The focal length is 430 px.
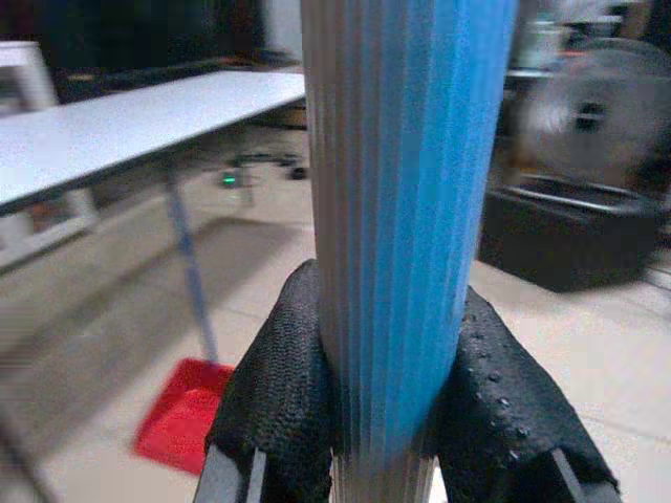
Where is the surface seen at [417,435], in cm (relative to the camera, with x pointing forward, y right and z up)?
(6.9, 1.3, -3.0)

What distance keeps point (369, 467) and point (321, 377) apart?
0.073 ft

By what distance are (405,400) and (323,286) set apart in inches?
0.83

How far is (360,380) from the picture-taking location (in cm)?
6.3

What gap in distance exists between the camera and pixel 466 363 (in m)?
0.07

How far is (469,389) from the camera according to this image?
6.6 centimetres

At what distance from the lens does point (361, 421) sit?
0.07m

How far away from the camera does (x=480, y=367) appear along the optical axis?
6.6 centimetres

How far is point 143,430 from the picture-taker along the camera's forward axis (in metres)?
1.05

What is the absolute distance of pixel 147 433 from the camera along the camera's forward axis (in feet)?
3.48

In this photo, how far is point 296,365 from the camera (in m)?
0.07

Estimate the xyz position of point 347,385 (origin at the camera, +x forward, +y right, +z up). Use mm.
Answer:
(64, 2, -20)

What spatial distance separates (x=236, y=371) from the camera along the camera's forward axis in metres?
0.08

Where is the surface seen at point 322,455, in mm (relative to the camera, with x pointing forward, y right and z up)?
(63, -2, -30)
